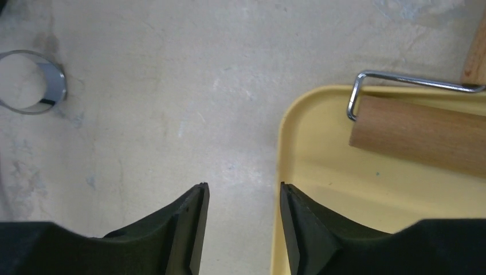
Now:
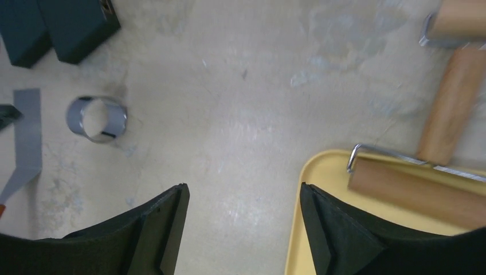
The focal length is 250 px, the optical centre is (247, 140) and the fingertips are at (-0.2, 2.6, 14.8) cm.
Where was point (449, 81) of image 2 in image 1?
out of view
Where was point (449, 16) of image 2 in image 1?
out of view
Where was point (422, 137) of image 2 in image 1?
[472, 49]
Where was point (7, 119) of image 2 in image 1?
out of view
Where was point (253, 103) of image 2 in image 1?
[208, 34]
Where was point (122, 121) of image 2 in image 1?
[62, 83]
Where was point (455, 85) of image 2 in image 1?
out of view
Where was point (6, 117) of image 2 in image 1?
out of view
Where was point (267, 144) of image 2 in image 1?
[234, 90]
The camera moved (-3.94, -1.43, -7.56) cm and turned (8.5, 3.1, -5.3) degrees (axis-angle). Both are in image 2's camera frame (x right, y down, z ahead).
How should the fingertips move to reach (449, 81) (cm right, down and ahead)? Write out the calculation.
In image 1: out of view, so can't triangulate
Depth ~ 18.8 cm
Right of the camera ~ 15.4 cm
Down from the camera ~ -4.5 cm
Offset = (right, down, depth) - fingertips = (15.4, -4.5, 18.8) - (-0.2, 2.6, 14.8) = (15.6, -7.1, 4.0) cm
Between the fingers? no
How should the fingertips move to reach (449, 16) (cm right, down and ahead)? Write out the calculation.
In image 1: out of view, so can't triangulate
Depth ~ 18.7 cm
Right of the camera ~ 15.4 cm
Down from the camera ~ -9.5 cm
Offset = (right, down, depth) - fingertips = (15.4, -9.5, 18.7) - (-0.2, 2.6, 14.8) = (15.6, -12.1, 3.9) cm
Between the fingers? no
